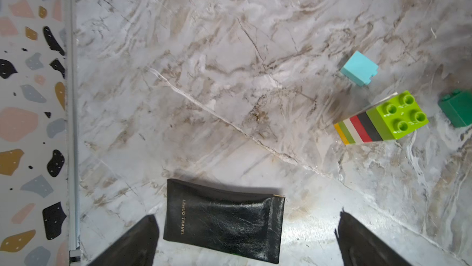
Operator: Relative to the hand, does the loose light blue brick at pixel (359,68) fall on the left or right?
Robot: right
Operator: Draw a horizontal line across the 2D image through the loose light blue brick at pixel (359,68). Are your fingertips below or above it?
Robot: below
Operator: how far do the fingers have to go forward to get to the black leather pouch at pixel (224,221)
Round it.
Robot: 11cm
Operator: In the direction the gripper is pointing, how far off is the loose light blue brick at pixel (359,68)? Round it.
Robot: 22cm
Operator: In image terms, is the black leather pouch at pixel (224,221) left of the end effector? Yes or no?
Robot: yes
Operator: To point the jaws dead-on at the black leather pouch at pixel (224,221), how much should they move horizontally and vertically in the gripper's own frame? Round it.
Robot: 3cm left, then 15cm down
